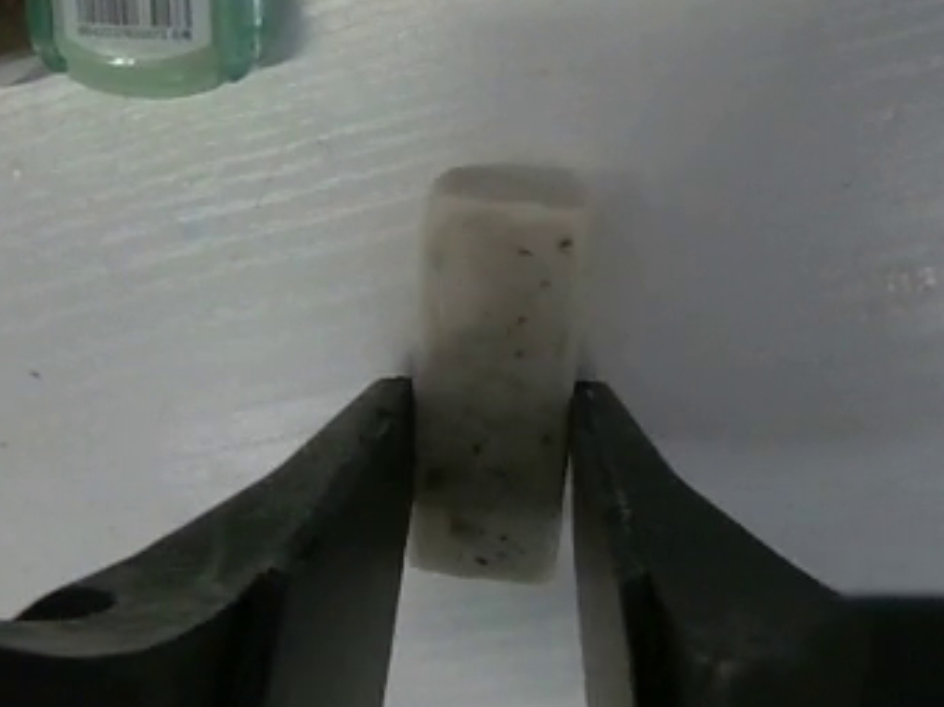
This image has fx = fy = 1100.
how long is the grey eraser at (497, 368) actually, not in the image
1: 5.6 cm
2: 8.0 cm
1
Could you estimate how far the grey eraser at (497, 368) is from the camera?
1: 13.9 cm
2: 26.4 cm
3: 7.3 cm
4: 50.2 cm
1
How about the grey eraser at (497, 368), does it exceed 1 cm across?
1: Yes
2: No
1
